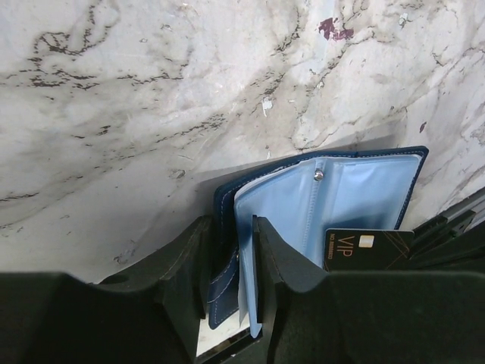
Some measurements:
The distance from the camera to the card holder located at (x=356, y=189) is 18.4 cm.
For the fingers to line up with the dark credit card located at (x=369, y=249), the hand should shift 8.9 cm to the right.
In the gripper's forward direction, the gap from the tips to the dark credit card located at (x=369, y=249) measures 1.2 cm.
